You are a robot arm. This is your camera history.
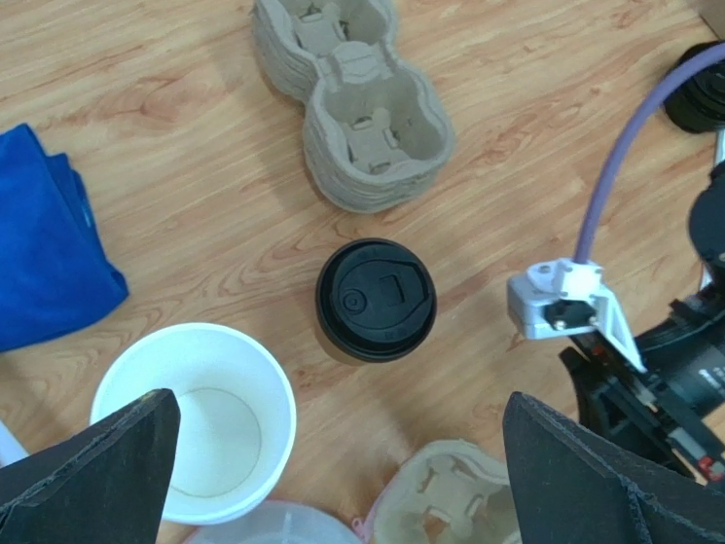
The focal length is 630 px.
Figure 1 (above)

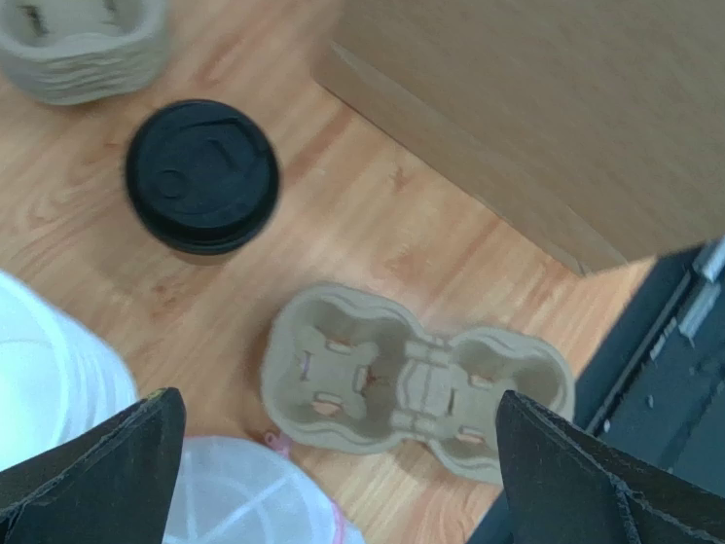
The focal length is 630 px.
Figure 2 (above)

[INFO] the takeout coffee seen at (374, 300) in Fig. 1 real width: 8.4 centimetres
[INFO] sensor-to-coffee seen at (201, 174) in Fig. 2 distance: 34.6 centimetres
